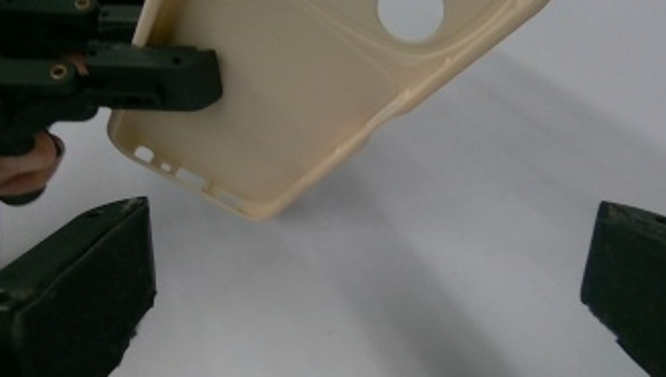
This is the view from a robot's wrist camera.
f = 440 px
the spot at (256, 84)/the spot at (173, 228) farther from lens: spot at (173, 228)
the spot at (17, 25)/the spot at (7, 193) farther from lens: spot at (7, 193)
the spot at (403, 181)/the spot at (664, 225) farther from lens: spot at (403, 181)
